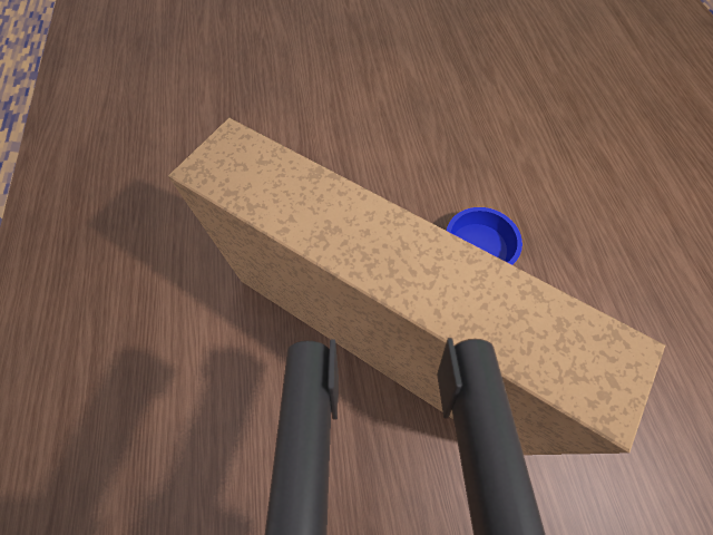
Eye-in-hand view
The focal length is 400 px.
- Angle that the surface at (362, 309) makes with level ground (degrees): 90
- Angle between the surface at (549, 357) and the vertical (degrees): 90
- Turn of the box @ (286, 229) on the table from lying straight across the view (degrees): 33
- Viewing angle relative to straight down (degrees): 25
